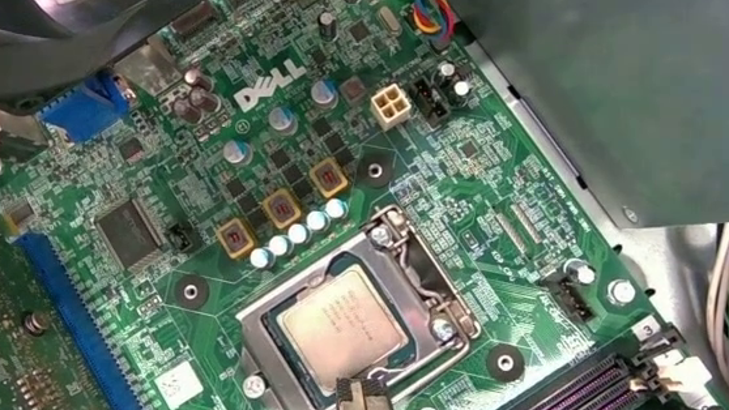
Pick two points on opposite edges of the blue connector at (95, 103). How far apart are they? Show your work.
Real span ≈ 2.5 cm
Endpoints: (62, 127), (120, 86)
Span in pixels = √((120 − 62)² + (127 − 86)²) = 71 px
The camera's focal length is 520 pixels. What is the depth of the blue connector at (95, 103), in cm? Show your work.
Distance = focal length × real span / span in pixels = 520 × 2.5 / 71 = 18.3 cm
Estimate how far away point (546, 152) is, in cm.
17.8
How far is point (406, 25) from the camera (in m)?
0.184
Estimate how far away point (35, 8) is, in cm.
11.7
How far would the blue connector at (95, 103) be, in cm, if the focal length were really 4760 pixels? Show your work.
Distance = focal length × real span / span in pixels = 4760 × 2.5 / 71 = 167.6 cm
